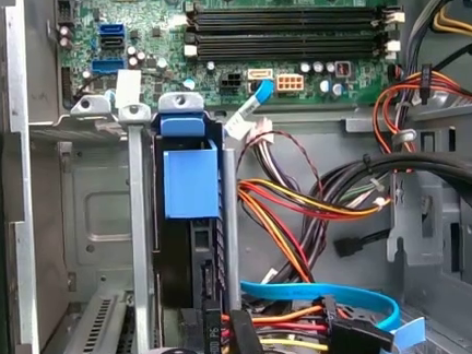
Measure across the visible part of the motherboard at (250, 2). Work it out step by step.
True size: about 24.2 cm
Edge pixels: (58, 2), (396, 2)
Apparent size = 396 - 58 = 338 px
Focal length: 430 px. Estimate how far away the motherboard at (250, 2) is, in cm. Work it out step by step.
Distance from the camera = focal length * true size / apparent size = 430 * 24.2 / 338 = 30.8 cm
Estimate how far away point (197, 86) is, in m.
0.31
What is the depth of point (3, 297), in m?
0.15
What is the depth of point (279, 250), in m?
0.33
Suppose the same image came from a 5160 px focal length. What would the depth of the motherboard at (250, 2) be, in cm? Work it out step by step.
Distance from the camera = focal length * true size / apparent size = 5160 * 24.2 / 338 = 369.4 cm
